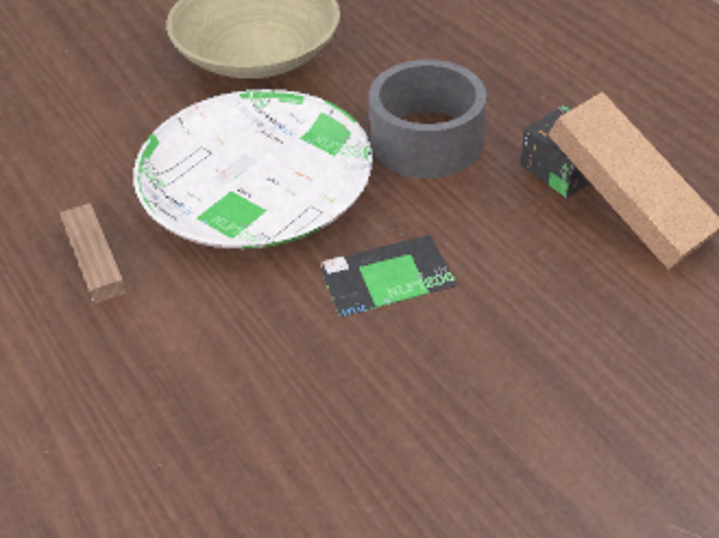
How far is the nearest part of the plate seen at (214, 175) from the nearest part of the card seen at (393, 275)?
2.1 cm.
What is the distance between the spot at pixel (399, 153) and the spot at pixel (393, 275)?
11.2 cm.
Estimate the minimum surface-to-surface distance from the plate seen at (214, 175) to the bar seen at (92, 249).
3.3 cm.
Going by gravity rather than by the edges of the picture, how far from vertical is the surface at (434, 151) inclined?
0°.
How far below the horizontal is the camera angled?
47°.
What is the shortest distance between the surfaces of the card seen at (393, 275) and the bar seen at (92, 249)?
13.6 cm.
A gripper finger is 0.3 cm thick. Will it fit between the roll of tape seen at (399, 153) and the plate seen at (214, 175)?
Yes.
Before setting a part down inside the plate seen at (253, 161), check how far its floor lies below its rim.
1.7 cm.
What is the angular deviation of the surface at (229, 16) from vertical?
51°.
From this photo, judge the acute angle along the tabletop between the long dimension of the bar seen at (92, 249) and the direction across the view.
65°.
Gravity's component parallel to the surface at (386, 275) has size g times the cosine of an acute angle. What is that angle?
90°.
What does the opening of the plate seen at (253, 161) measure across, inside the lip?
17.6 cm.
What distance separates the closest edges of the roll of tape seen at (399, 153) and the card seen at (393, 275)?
6.4 cm.
